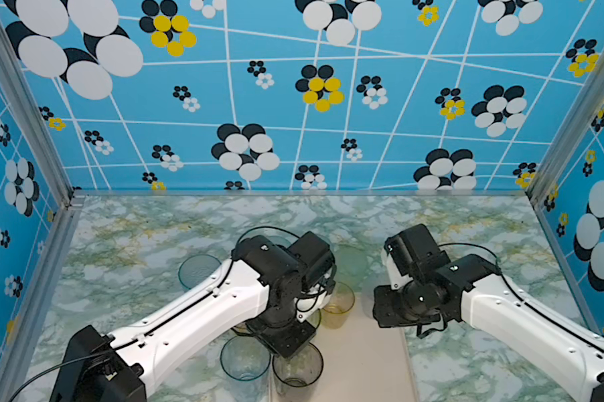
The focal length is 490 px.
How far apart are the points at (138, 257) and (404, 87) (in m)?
0.692
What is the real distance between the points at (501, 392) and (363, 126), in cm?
62.1
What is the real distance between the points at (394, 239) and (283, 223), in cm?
48.3
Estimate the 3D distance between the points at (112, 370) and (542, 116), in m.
1.057
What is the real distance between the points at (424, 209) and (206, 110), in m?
0.570
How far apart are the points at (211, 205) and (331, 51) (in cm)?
45.2
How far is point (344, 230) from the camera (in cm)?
115.8
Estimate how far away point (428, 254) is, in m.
0.691
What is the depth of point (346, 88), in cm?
105.4
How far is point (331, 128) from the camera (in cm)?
113.2
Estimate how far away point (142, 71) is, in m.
1.024
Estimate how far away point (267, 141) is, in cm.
116.0
